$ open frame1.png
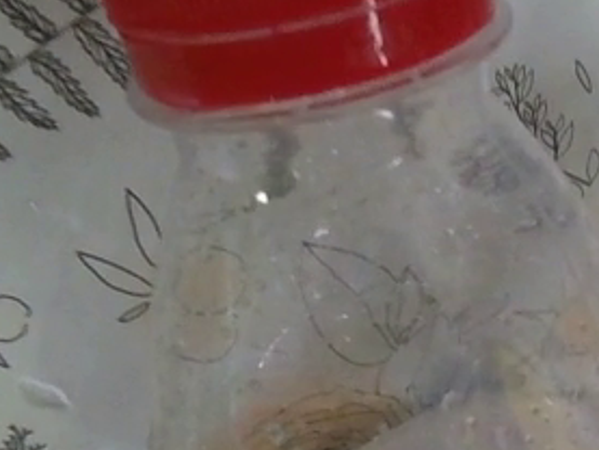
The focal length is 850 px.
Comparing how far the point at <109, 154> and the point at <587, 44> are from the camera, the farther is the point at <587, 44>.
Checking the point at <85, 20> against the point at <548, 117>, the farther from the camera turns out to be the point at <548, 117>.
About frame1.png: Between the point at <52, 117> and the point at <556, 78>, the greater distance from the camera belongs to the point at <556, 78>.
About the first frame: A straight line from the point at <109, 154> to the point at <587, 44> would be 6.9cm long.
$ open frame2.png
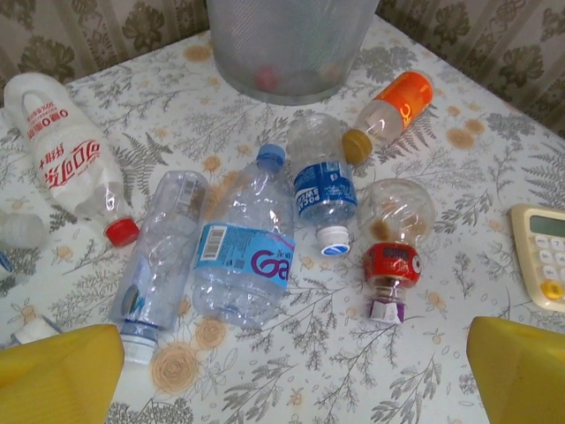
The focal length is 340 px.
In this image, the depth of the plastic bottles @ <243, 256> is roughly 31.1cm.
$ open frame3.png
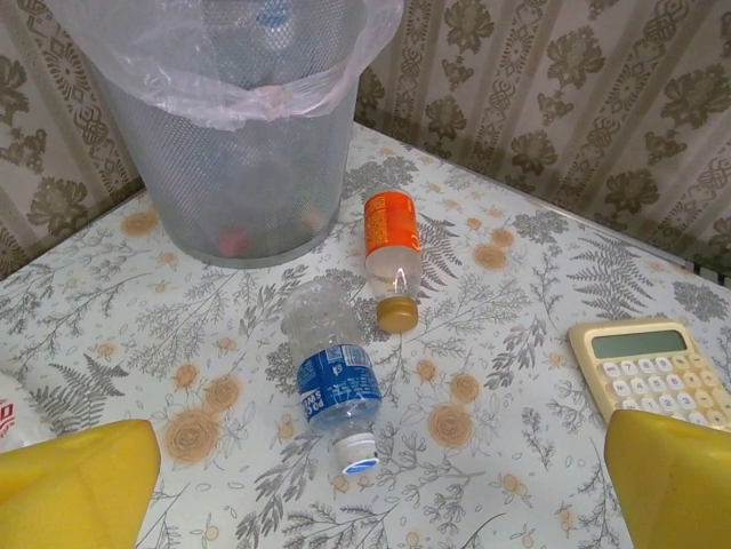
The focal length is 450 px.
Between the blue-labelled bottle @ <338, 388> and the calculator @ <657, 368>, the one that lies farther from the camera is the calculator.
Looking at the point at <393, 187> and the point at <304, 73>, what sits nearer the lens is the point at <304, 73>.
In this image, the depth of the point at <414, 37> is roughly 62.0cm.
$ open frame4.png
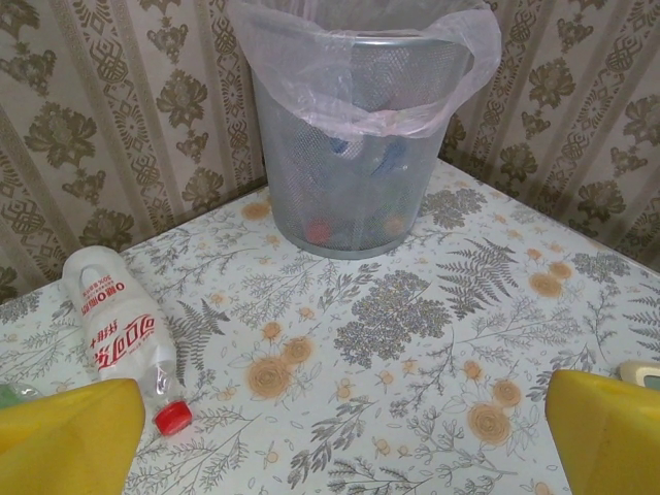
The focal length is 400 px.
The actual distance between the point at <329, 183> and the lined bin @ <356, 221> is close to 6.6cm.
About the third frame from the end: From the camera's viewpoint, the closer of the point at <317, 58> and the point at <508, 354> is the point at <508, 354>.
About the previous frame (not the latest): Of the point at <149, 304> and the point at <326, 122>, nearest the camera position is the point at <326, 122>.
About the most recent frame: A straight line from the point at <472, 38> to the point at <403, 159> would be 13.4cm long.
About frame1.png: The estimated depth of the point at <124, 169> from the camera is 10.2cm.
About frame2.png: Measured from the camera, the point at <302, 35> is 39.0cm away.
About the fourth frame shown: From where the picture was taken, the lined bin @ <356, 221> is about 48.6cm away.
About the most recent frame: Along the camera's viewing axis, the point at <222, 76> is 51.9cm out.
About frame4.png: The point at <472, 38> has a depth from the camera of 33.1cm.
